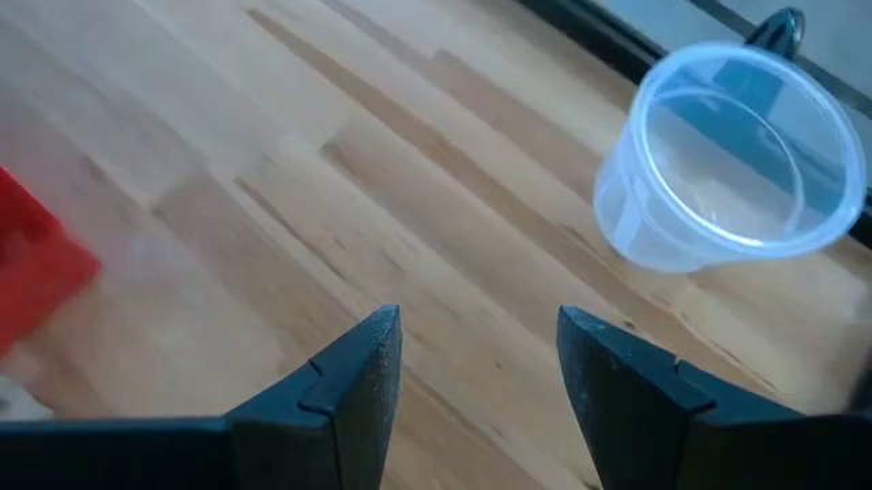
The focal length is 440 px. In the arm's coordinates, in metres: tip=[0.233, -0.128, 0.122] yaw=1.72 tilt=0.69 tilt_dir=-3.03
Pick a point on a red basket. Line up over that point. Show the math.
Red basket: pixel (47, 266)
Spot straight below the gripper: (455, 363)
Error right in the picture: about -0.186 m
Error up in the picture: about 0.038 m
Picture right, in the arm's axes = (cos(yaw), sin(yaw)) = (cos(1.72), sin(1.72)) = (-0.149, 0.989)
Picture up, in the arm's axes = (-sin(yaw), cos(yaw)) = (-0.989, -0.149)
Move = error right * picture right + error up * picture up = -0.186 * (-0.149, 0.989) + 0.038 * (-0.989, -0.149) = (-0.010, -0.190) m
Goal = tip + move = (0.233, -0.128) + (-0.010, -0.190) = (0.223, -0.318) m
Distance to move = sqrt((-0.010)^2 + (-0.190)^2) = 0.190 m
Lined up before moving (within 0.02 m)? 0.190 >= 0.02, so no
